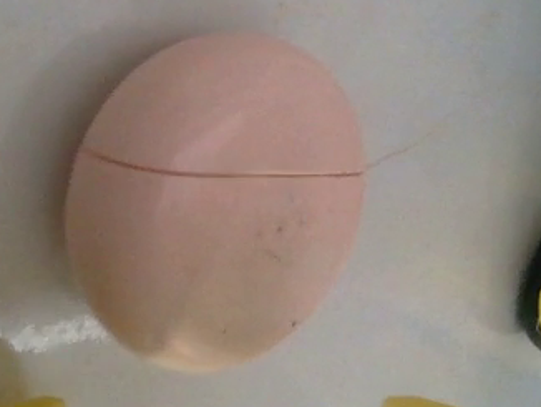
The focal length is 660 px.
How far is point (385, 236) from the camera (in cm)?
14.7
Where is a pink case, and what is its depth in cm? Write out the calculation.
Pixel: (218, 198)
Endpoints: (137, 353), (291, 45)
Size in pixels = √((291 − 137)² + (353 − 45)²) = 344 px
Real size ≈ 4.6 cm
Depth = focal length × real size / size in pixels = 660 × 4.6 / 344 = 8.8 cm
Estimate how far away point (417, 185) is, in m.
0.15
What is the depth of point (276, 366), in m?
0.13
